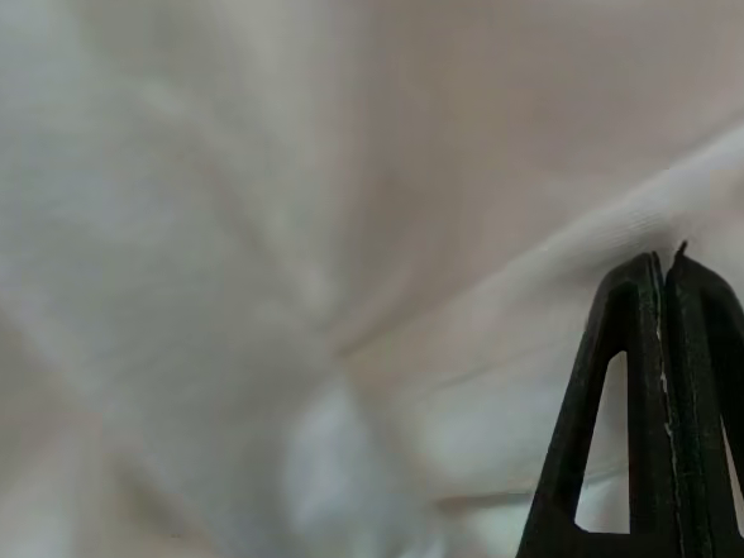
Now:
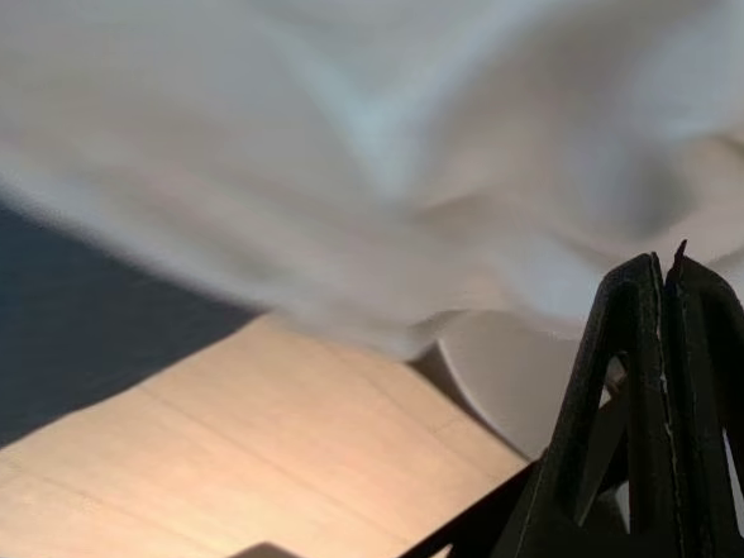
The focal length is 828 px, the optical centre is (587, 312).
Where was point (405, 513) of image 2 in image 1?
out of view
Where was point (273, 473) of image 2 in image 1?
out of view
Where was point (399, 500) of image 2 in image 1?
out of view
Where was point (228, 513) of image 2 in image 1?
out of view
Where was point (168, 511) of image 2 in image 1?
out of view
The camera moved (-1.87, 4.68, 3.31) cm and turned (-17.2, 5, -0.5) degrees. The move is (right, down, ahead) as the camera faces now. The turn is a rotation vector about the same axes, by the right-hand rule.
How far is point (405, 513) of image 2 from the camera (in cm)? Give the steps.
Match in image 1: out of view, so can't triangulate
Estimated depth ~ 127.1 cm
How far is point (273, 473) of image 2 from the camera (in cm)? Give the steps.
Match in image 1: out of view, so can't triangulate
Estimated depth ~ 110.6 cm
